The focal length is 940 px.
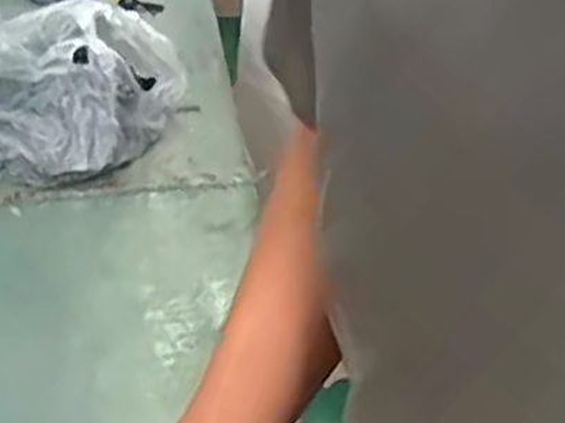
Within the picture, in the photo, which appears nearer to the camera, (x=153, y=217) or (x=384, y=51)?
(x=384, y=51)

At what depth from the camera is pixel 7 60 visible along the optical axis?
116.2 centimetres

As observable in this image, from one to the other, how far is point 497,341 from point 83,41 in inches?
37.78

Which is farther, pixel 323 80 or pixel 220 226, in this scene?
pixel 220 226

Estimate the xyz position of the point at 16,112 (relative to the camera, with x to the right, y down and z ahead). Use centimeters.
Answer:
(-33.7, -12.6, 117.6)

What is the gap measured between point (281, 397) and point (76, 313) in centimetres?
60.2

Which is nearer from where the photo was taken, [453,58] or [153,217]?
[453,58]

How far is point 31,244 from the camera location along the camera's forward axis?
1.090 metres

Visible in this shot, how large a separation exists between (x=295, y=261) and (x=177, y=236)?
0.630m

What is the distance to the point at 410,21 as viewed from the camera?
0.284 metres

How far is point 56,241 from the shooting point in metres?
1.099

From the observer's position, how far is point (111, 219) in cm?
112.8

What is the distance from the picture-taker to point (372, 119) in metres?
0.308

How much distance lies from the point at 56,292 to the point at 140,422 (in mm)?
209

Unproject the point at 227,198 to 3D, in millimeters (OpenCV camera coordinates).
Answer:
(-66, -16, 1139)

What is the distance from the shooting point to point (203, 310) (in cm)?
101.8

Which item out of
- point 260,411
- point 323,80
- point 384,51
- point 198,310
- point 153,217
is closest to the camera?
point 384,51

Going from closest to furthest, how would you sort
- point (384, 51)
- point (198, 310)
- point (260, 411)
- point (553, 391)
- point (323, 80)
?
point (553, 391)
point (384, 51)
point (323, 80)
point (260, 411)
point (198, 310)

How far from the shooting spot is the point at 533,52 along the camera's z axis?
0.242 metres

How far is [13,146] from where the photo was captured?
1.154 meters

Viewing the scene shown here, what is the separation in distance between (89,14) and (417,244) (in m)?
0.966

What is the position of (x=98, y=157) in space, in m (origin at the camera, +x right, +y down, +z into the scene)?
(-0.225, -0.067, 1.147)

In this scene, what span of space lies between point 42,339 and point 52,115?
30.5cm
